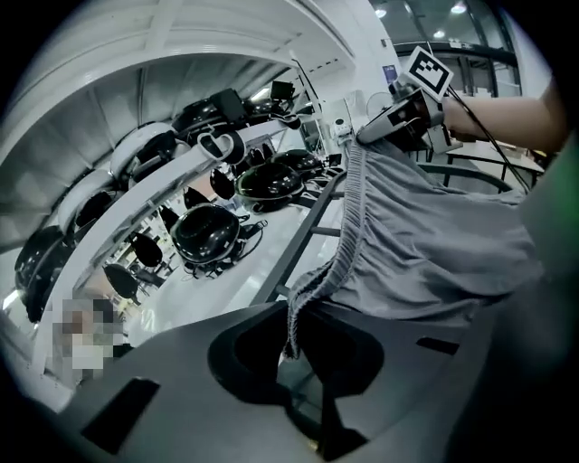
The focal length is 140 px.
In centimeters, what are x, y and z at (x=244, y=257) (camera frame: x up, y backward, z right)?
(-10.2, -55.3, -18.5)

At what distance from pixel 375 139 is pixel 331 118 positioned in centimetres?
392.5

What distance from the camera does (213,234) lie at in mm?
502

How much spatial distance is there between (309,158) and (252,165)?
0.546 m

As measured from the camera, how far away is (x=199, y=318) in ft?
1.280

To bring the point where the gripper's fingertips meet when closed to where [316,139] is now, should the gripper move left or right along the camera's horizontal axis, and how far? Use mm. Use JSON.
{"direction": "right", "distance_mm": 883}

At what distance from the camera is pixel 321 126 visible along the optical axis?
34.96 inches

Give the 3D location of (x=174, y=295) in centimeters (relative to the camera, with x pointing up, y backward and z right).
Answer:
(-31.1, -52.7, -57.1)

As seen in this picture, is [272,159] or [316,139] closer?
[272,159]

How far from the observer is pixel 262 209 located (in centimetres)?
79.4

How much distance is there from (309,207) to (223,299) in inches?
22.24

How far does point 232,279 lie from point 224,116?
0.583m

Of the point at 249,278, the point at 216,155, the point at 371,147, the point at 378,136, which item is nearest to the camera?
the point at 378,136

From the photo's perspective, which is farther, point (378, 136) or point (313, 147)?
point (313, 147)

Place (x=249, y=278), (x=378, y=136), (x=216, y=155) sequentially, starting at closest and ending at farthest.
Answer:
(x=378, y=136) < (x=216, y=155) < (x=249, y=278)

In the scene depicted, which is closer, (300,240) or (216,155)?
(300,240)

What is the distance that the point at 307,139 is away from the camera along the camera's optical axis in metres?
4.060

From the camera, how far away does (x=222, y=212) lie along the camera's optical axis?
574 millimetres

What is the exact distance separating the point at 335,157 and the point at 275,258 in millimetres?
857

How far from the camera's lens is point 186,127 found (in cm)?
37.3

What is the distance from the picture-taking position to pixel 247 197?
78.1 cm

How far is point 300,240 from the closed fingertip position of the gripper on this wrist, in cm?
10.9

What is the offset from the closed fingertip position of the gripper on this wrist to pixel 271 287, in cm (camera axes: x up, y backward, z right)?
(-1.6, -5.7, -3.0)

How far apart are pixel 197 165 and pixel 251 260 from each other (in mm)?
387

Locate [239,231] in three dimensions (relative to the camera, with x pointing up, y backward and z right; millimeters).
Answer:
(9, -567, -213)

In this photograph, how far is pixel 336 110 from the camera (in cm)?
261.7

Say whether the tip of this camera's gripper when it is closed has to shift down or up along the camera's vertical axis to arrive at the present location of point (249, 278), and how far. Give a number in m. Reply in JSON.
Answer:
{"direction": "down", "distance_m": 0.112}
